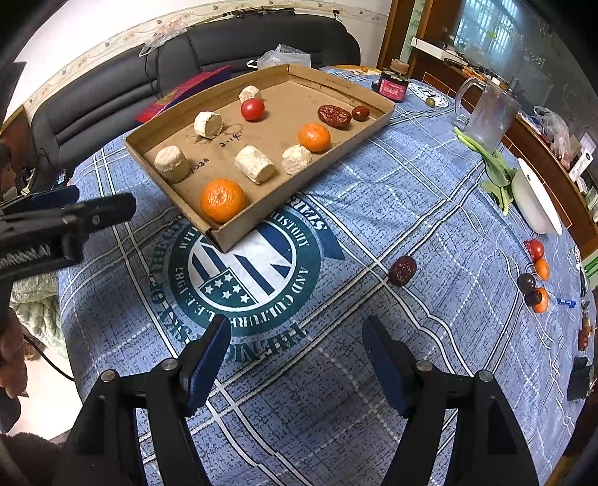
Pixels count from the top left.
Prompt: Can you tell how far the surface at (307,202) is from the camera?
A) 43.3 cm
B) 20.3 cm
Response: B)

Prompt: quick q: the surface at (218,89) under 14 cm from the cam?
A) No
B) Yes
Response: A)

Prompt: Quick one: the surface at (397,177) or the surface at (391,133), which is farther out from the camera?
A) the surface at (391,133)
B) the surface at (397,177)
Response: A)

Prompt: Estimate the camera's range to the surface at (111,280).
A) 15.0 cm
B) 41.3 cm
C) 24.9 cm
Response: A)

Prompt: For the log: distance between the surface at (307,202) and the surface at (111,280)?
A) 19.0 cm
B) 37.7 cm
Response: A)

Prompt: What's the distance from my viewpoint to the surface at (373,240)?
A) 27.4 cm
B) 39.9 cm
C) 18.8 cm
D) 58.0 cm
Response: C)

